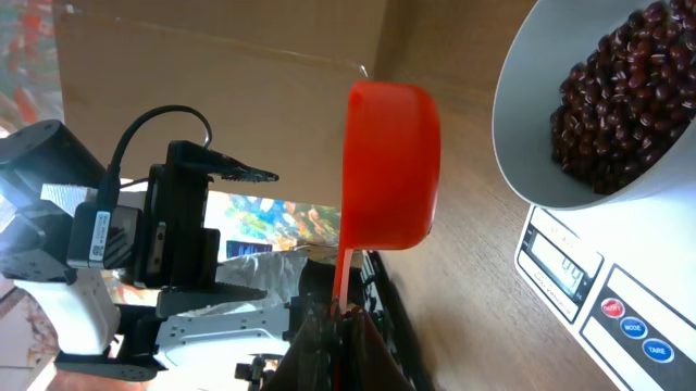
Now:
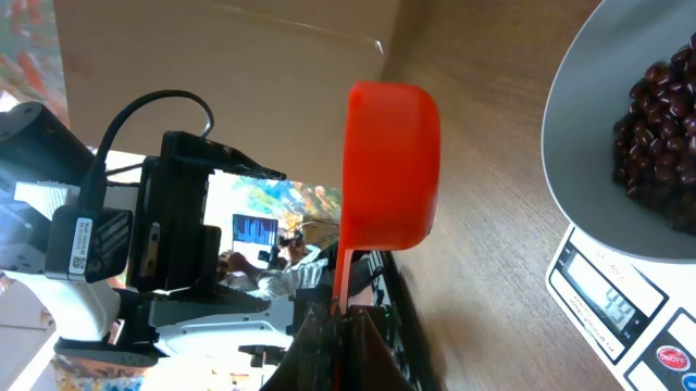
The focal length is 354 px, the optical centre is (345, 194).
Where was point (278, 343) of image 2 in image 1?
[275, 351]
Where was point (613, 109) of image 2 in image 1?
[548, 102]
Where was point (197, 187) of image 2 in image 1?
[198, 193]
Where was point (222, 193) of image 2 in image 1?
[216, 220]
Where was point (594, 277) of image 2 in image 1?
[551, 251]
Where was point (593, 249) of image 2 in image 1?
[548, 226]
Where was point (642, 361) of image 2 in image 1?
[591, 316]
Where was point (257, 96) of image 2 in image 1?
[249, 120]
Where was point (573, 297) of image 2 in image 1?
[537, 272]
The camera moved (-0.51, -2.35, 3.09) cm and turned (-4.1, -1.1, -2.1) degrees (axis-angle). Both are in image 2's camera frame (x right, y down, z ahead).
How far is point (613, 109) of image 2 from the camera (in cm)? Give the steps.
In image 1: (548, 102)
Lens distortion: small
Corrected for the turn = (548, 102) rotated by (4.1, 1.1, 2.1) degrees = (565, 81)
Disparity in x = 565 - 613 = -48 px
Pixels from centre = 565 - 345 = 220 px
Depth = (focal length * move right - pixels from centre * move ahead) / disparity = (354 * (-0.51) - 220 * 3.09) / (-48) = (-180.54 - 679.8) / (-48) = -860.34 / (-48) = 17.9 cm
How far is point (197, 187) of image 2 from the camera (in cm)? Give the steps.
In image 1: (198, 193)
Lens distortion: small
Corrected for the turn = (198, 193) rotated by (4.1, 1.1, 2.1) degrees = (206, 162)
Disparity in y = 162 - 187 = -25 px
Pixels from centre = 162 - 194 = -32 px
Depth = (focal length * move down - pixels from centre * move ahead) / disparity = (354 * (-2.35) - (-32) * 3.09) / (-25) = (-831.9 - (-98.88)) / (-25) = -733.02 / (-25) = 29.3 cm
